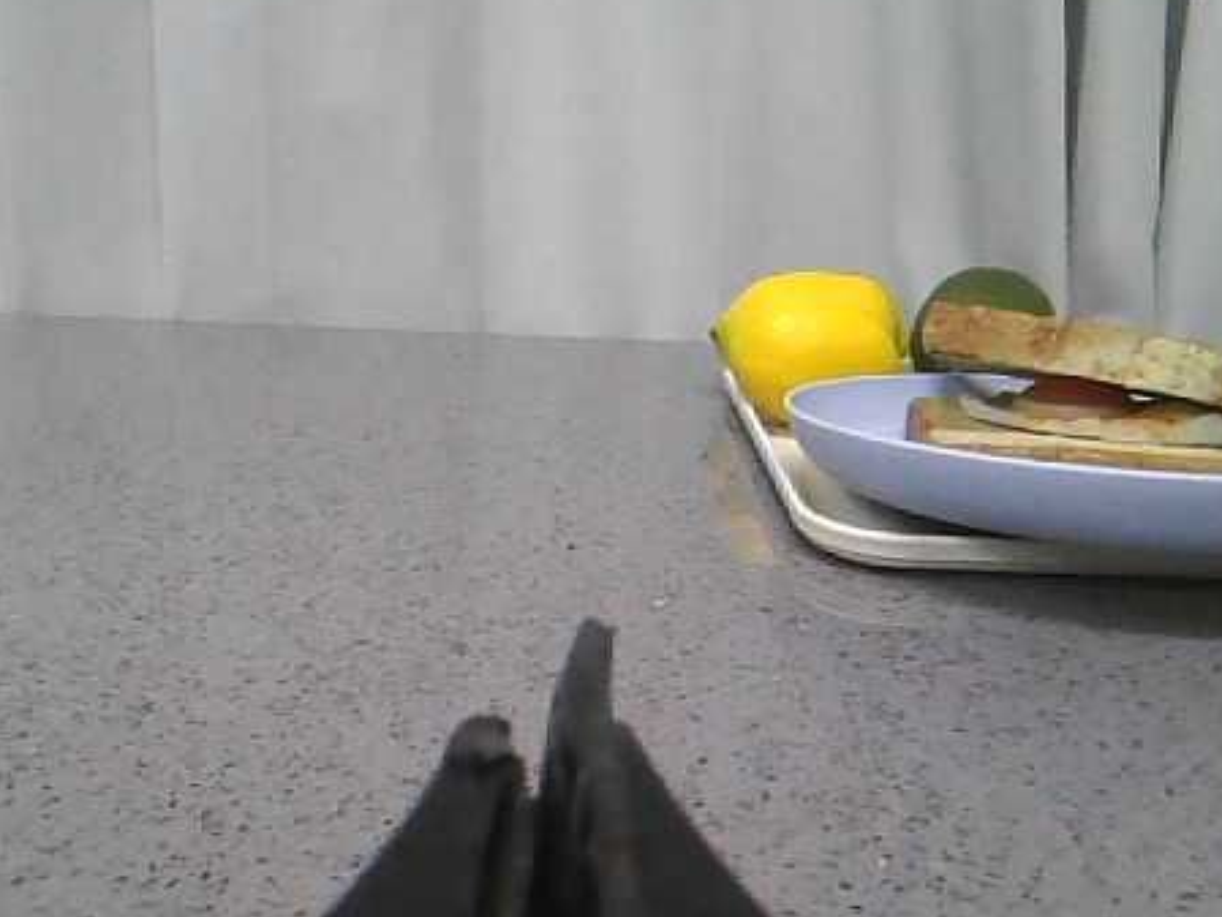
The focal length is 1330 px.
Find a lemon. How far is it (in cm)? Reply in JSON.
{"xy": [806, 338], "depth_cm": 58.6}
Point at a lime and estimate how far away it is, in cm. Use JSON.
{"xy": [983, 284], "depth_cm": 63.4}
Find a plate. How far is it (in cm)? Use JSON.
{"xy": [1100, 477], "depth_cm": 39.4}
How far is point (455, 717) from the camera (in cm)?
34.3
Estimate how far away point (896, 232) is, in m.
0.770
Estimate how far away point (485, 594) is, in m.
0.418
